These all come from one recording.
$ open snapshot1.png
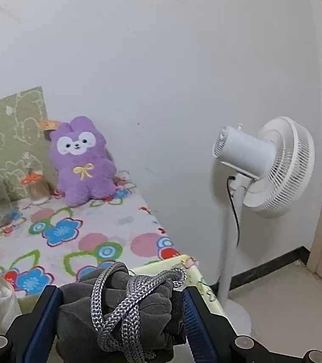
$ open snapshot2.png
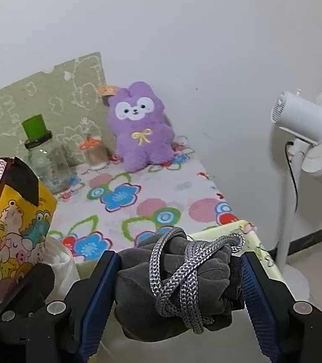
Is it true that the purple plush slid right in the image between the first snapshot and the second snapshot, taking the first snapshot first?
yes
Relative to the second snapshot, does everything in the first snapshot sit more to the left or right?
left
